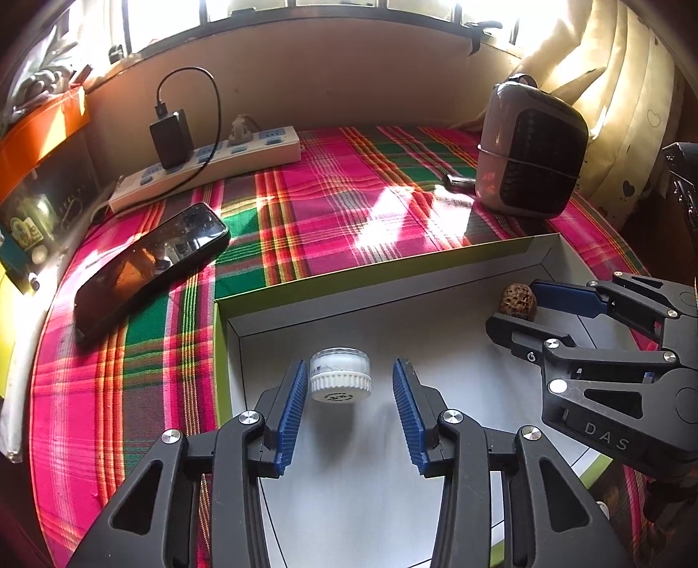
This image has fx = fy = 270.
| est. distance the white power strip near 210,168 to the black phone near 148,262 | 5.6 in |
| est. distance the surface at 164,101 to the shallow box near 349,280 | 17.4 in |
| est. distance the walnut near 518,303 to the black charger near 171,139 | 14.3 in |
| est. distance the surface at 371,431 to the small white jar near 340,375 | 1.4 in |
